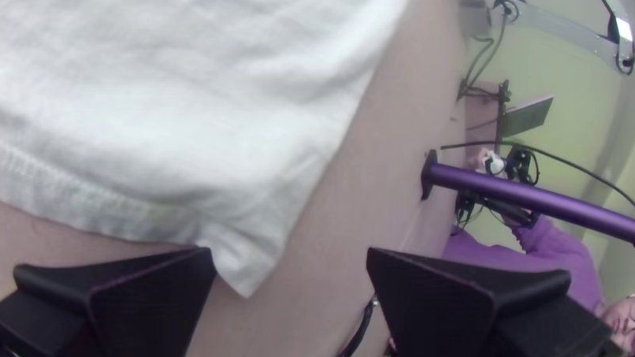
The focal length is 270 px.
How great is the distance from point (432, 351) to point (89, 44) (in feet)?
0.47

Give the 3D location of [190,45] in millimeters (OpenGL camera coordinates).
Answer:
(-46, 50, -84)

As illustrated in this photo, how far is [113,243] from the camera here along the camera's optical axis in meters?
0.08

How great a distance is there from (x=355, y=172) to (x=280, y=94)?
86mm

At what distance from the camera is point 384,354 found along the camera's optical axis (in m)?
0.43

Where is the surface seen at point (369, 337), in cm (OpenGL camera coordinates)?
(7.4, -21.2, -31.7)

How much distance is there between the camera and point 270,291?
0.15 metres

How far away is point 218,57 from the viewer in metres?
0.10

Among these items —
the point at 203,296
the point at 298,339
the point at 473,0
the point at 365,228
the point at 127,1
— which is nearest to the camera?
the point at 127,1

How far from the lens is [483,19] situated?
14.21 inches

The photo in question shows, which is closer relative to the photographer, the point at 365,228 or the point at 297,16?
the point at 297,16

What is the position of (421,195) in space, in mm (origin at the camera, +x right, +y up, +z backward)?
(131, -20, -324)

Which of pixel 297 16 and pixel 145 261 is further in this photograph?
pixel 297 16

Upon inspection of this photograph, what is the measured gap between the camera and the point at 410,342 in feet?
0.25

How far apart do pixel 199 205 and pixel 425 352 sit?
0.312 feet

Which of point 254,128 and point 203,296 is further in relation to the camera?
point 254,128

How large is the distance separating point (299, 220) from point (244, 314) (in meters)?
0.06

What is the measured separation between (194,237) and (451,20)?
0.45 m

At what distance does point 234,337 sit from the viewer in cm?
13.1

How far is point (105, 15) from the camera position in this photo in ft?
0.18

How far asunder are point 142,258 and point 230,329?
8.7cm

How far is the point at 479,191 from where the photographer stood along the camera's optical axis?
275 millimetres

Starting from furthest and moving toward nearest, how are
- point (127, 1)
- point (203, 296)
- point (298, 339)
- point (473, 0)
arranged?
point (473, 0) → point (298, 339) → point (203, 296) → point (127, 1)
